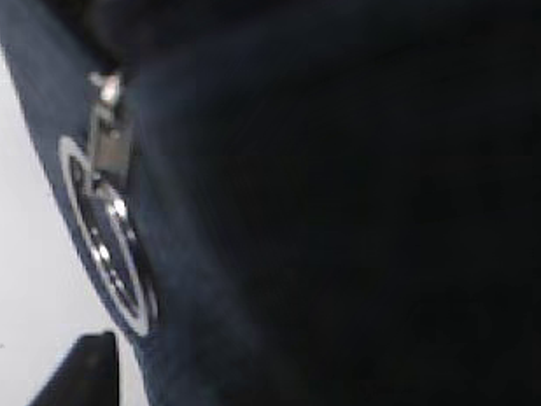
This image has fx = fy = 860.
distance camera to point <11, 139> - 0.197 m
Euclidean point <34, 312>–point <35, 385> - 0.016 m
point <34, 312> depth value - 0.183 m
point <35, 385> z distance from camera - 0.178 m
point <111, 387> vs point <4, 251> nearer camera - point <111, 387>
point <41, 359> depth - 0.180 m
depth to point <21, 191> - 0.193 m
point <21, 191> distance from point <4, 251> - 0.015 m
